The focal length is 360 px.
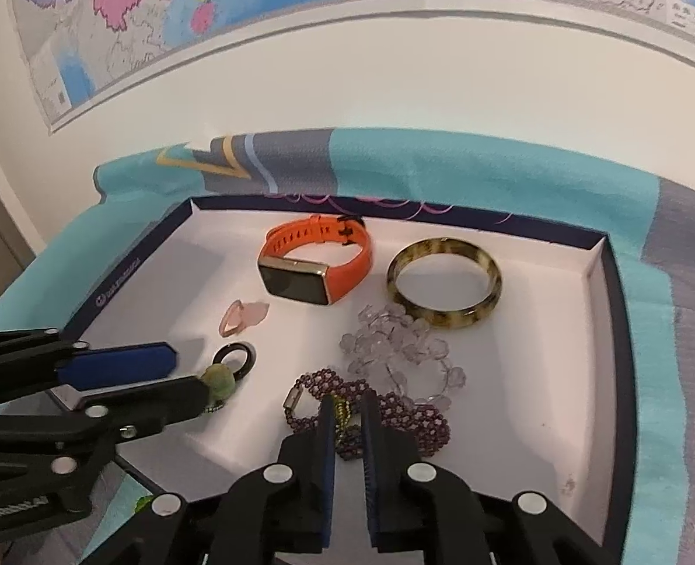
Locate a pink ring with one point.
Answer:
[234, 316]

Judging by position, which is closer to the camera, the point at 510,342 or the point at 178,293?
the point at 510,342

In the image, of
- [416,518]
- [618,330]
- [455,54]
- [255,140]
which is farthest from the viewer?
[255,140]

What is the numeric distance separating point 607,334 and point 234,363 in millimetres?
184

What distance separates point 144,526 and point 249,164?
32.3 cm

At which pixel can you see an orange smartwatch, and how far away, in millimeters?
(314, 266), 180 millimeters

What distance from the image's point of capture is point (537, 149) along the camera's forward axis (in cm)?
21.4

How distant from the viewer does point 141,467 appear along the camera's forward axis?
5.38 inches

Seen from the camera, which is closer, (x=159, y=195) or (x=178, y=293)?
(x=178, y=293)

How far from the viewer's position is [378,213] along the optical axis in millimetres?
214

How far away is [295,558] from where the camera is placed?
102 mm

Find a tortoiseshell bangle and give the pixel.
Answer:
(444, 283)

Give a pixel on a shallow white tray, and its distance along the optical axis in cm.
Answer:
(548, 380), 13.7 cm

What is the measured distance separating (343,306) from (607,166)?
20.6cm

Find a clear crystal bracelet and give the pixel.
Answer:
(398, 347)

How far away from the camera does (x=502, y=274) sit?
185 mm

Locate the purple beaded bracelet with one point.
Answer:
(402, 421)

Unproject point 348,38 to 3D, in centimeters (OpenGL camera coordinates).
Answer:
(0.1, 18.6, -22.5)

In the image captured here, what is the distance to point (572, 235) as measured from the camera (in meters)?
0.166

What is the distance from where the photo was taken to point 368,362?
155 millimetres

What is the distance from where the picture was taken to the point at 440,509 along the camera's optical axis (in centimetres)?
6.0

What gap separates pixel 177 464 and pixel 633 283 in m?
0.262

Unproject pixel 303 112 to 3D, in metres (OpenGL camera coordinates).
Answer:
(-0.038, 0.149, -0.288)
